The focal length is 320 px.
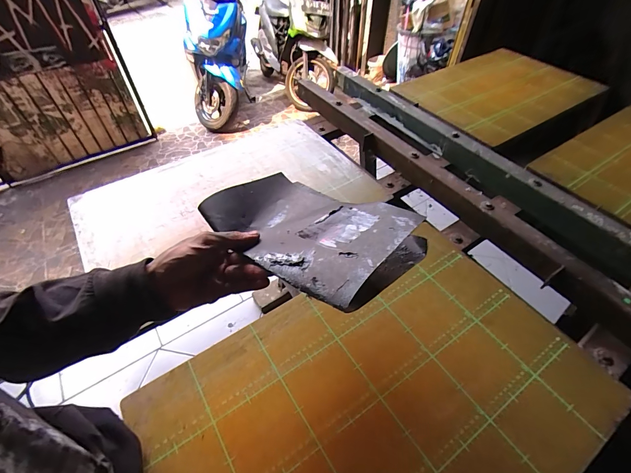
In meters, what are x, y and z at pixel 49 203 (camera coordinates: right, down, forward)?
(-1.817, -0.226, 2.185)

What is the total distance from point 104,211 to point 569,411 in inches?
34.19

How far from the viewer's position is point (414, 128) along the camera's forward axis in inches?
33.20

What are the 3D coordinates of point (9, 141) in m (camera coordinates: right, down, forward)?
(-1.802, -0.560, 1.880)

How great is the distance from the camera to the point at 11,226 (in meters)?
1.784

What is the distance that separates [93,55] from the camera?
185.2cm

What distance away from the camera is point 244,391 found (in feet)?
1.468

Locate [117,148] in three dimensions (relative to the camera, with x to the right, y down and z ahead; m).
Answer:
(-1.373, -0.609, 2.217)

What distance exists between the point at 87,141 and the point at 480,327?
2531 millimetres

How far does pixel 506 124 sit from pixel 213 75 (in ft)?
6.626

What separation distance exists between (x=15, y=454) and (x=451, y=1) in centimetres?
268.2

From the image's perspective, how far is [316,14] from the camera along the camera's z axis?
2.381 meters

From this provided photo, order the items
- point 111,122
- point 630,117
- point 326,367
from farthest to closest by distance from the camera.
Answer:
1. point 111,122
2. point 630,117
3. point 326,367

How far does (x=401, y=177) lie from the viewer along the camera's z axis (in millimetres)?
762

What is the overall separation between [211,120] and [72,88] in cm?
86.5

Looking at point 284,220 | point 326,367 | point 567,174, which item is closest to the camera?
point 284,220

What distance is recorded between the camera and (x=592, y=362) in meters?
0.470

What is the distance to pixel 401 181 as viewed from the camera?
75.6 centimetres

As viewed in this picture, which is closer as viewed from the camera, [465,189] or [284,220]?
[284,220]

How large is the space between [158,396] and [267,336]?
0.167 metres

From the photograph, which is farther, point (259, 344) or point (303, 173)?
point (303, 173)

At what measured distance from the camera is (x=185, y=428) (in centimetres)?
41.8

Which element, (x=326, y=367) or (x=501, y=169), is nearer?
(x=326, y=367)
